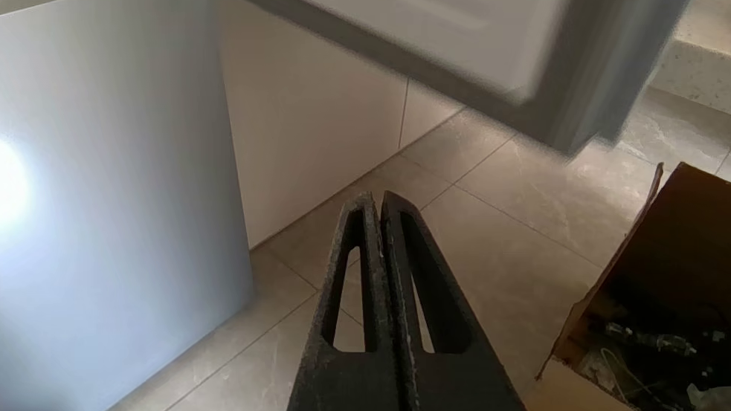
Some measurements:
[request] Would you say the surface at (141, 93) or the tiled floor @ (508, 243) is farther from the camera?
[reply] tiled floor @ (508, 243)
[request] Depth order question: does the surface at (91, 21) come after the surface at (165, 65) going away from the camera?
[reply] No.
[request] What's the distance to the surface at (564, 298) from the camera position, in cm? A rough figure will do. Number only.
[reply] 121
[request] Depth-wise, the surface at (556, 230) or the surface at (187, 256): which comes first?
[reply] surface at (187, 256)
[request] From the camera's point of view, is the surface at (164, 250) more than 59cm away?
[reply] Yes.
